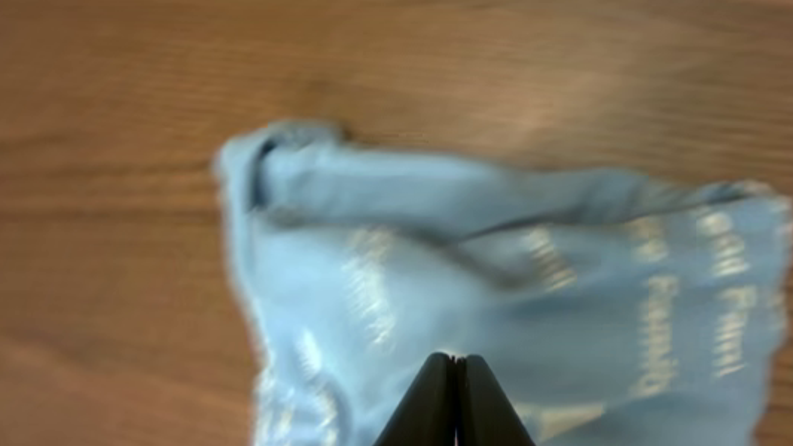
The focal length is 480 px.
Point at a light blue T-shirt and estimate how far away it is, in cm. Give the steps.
Location: (588, 274)
Opposite edges: (238, 297), (781, 297)
Apparent size = 781 − 238 = 543 px
Actual size ≈ 23.8 cm
Distance = focal length × actual size / apparent size = 480 × 23.8 / 543 = 21.0 cm
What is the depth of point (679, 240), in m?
0.19
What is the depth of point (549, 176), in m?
0.21
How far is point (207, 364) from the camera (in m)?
0.24
